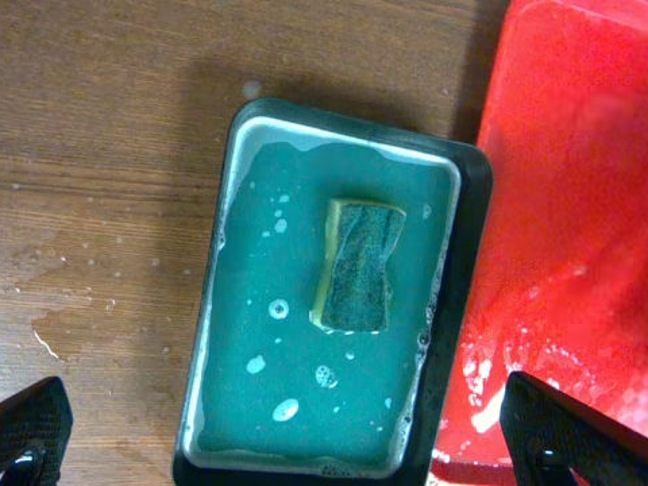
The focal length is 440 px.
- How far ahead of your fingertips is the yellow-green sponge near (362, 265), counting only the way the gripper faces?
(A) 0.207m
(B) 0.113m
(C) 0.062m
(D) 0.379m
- A
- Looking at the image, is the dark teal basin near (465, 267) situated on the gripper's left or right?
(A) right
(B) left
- A
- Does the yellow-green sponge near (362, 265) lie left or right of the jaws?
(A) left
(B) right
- B
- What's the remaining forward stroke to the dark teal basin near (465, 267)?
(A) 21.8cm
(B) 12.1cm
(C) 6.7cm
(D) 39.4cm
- A
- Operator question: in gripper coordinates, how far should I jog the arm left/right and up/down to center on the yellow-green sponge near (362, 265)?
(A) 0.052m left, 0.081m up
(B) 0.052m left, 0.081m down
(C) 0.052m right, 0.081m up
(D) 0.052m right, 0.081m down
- D
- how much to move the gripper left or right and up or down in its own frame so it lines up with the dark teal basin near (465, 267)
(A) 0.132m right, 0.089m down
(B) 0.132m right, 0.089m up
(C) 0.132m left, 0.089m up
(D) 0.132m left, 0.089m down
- A
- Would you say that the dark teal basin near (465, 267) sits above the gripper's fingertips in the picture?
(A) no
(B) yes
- B
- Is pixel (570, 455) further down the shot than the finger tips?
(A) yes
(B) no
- A
